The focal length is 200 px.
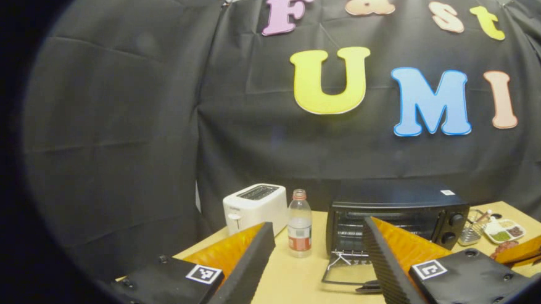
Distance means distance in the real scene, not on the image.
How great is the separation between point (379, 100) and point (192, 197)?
0.983 m

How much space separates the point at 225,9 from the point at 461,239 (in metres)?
1.831

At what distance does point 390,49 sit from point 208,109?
968 mm

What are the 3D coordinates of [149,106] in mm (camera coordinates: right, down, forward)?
(-540, -201, 722)

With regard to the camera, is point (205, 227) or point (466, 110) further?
point (205, 227)

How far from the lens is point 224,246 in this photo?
11.1 cm

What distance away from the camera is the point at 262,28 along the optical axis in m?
0.913

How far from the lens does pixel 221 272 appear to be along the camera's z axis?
0.254ft

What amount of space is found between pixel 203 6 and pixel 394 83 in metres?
1.269

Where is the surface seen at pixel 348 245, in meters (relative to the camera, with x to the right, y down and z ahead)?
(0.198, 0.302, 0.458)

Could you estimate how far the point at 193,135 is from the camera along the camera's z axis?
0.929m

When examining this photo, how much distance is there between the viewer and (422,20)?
52.2 centimetres

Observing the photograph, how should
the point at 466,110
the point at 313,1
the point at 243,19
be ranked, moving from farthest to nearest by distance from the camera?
1. the point at 243,19
2. the point at 313,1
3. the point at 466,110

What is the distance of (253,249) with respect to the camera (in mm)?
107

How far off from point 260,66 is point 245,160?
523 mm

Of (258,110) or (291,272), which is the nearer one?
(291,272)

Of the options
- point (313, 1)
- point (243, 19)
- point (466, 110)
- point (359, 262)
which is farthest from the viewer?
point (243, 19)

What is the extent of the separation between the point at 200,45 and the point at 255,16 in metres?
0.382

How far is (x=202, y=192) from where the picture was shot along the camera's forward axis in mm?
1086

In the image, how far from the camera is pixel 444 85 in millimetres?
536

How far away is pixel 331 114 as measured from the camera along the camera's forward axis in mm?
758

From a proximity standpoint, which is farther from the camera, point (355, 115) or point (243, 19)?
point (243, 19)

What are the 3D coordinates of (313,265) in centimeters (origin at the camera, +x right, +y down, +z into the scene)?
(9.4, 35.3, 44.5)
